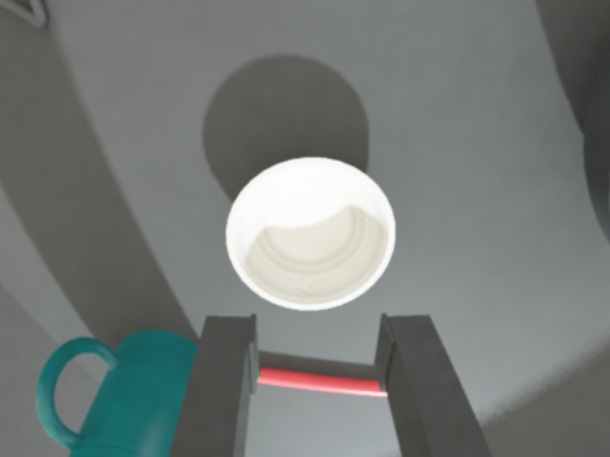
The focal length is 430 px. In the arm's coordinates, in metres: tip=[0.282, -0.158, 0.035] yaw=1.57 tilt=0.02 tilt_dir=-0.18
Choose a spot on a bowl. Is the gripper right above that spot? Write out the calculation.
Bowl: at (310, 233)
Where the gripper would land: (307, 215)
Offset right in the picture ≈ 0.002 m
Offset up in the picture ≈ -0.011 m
Picture right, in the arm's axes = (cos(yaw), sin(yaw)) = (cos(1.57), sin(1.57)) = (0.001, 1.000)
Picture up, in the arm's axes = (-sin(yaw), cos(yaw)) = (-1.000, 0.001)
Move = offset right × picture right + offset up × picture up = 0.002 × (0.001, 1.000) + (-0.011) × (-1.000, 0.001) = (0.011, 0.002) m
New position = tip + move = (0.282, -0.158) + (0.011, 0.002) = (0.293, -0.156) m
Distance to move = √(0.011² + 0.002²) = 0.011 m
Lined up (within 0.02 m)? 0.011 < 0.02, so yes
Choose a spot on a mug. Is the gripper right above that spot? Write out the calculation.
Mug: at (120, 415)
Where the gripper would land: (307, 215)
Offset right in the picture ≈ -0.096 m
Offset up in the picture ≈ -0.084 m
Picture right, in the arm's axes = (cos(yaw), sin(yaw)) = (cos(1.57), sin(1.57)) = (0.001, 1.000)
Picture up, in the arm's axes = (-sin(yaw), cos(yaw)) = (-1.000, 0.001)
Move = offset right × picture right + offset up × picture up = -0.096 × (0.001, 1.000) + (-0.084) × (-1.000, 0.001) = (0.084, -0.096) m
New position = tip + move = (0.282, -0.158) + (0.084, -0.096) = (0.366, -0.254) m
Distance to move = √(0.084² + (-0.096)²) = 0.128 m
Lined up (within 0.02 m)? 0.128 ≥ 0.02, so no
